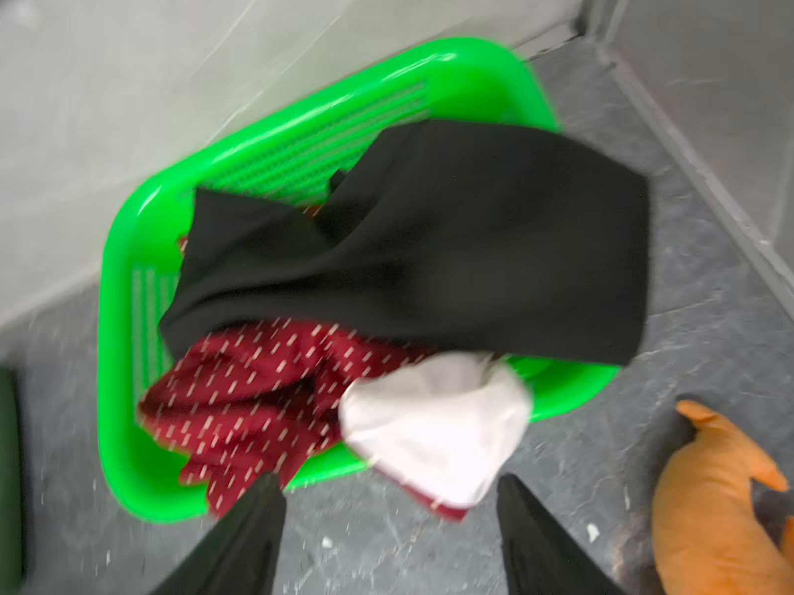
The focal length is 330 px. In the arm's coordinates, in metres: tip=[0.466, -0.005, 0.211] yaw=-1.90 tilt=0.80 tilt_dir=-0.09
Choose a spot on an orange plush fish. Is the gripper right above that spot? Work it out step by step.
Orange plush fish: at (715, 550)
Where the gripper would land: (424, 461)
Offset right in the picture ≈ 0.150 m
Offset up in the picture ≈ -0.049 m
Picture right, in the arm's axes = (cos(yaw), sin(yaw)) = (cos(-1.90), sin(-1.90)) = (-0.323, -0.946)
Picture up, in the arm's axes = (-sin(yaw), cos(yaw)) = (0.946, -0.323)
Move = offset right × picture right + offset up × picture up = 0.150 × (-0.323, -0.946) + (-0.049) × (0.946, -0.323) = (-0.095, -0.126) m
New position = tip + move = (0.466, -0.005) + (-0.095, -0.126) = (0.371, -0.131) m
Length of the move = √((-0.095)² + (-0.126)²) = 0.158 m
Lined up (within 0.02 m)? 0.158 ≥ 0.02, so no
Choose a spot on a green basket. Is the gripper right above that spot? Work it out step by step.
Green basket: at (461, 79)
Where the gripper would land: (424, 461)
Offset right in the picture ≈ 0.027 m
Offset up in the picture ≈ 0.253 m
Picture right, in the arm's axes = (cos(yaw), sin(yaw)) = (cos(-1.90), sin(-1.90)) = (-0.323, -0.946)
Picture up, in the arm's axes = (-sin(yaw), cos(yaw)) = (0.946, -0.323)
Move = offset right × picture right + offset up × picture up = 0.027 × (-0.323, -0.946) + 0.253 × (0.946, -0.323) = (0.231, -0.107) m
New position = tip + move = (0.466, -0.005) + (0.231, -0.107) = (0.697, -0.112) m
Length of the move = √(0.231² + (-0.107)²) = 0.255 m
Lined up (within 0.02 m)? 0.255 ≥ 0.02, so no
